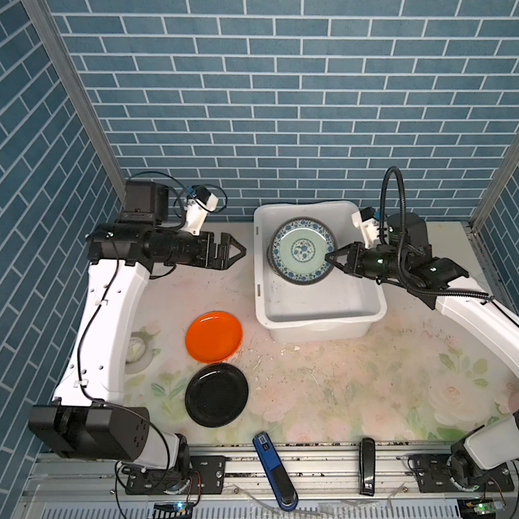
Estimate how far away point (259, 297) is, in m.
0.876
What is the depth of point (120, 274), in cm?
45.8
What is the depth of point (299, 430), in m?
0.812
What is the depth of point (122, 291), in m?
0.451
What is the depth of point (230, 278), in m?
1.090
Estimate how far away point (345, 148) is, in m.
1.046
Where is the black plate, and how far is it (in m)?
(217, 393), 0.856 m
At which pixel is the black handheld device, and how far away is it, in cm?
(367, 446), 75.5 cm
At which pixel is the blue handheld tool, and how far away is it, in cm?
(286, 496), 67.7 cm
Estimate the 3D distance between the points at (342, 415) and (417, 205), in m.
0.739
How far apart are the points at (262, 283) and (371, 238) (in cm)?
31.2
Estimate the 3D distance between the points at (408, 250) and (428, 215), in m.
0.720
